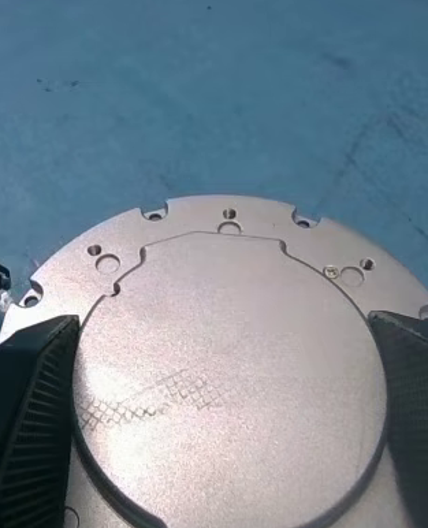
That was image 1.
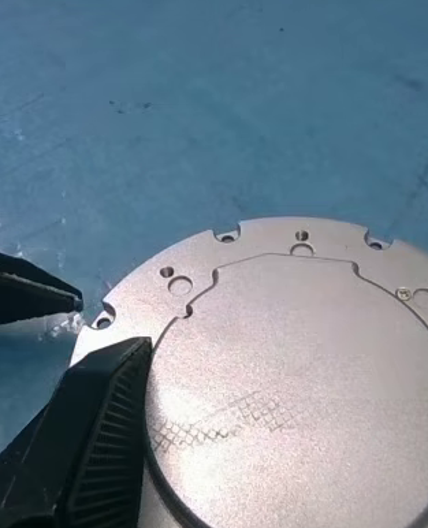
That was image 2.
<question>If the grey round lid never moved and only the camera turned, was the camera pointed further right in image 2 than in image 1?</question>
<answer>No</answer>
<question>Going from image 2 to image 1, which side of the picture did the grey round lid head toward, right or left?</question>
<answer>Left</answer>
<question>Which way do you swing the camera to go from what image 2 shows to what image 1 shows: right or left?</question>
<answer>Right</answer>
